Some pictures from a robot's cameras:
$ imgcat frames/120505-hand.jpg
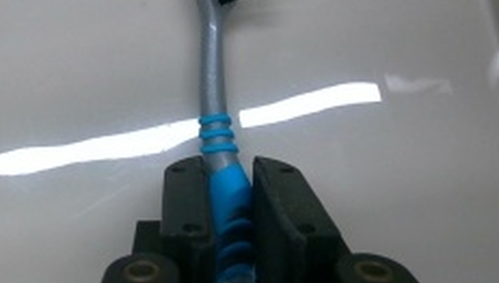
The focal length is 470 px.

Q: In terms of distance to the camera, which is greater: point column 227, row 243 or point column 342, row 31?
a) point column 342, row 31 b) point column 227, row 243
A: a
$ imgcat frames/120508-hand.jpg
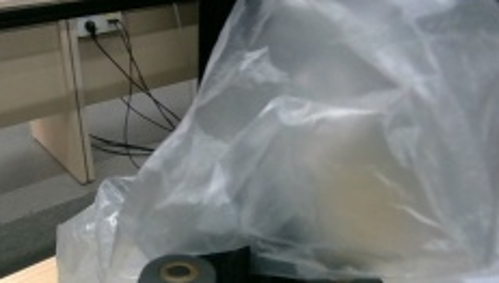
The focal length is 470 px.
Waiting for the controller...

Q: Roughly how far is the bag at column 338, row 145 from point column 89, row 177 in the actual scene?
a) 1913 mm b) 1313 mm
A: a
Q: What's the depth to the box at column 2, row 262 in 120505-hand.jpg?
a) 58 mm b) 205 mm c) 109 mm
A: c
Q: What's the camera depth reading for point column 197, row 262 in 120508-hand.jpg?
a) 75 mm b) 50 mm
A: a
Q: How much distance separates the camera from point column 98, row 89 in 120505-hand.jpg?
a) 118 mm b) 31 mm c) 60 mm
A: a
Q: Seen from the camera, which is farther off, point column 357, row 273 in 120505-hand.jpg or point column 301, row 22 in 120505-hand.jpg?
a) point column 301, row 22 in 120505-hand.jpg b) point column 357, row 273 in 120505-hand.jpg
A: a
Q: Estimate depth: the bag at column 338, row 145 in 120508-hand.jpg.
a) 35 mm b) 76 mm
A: b
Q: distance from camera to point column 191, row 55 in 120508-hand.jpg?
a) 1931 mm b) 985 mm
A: a
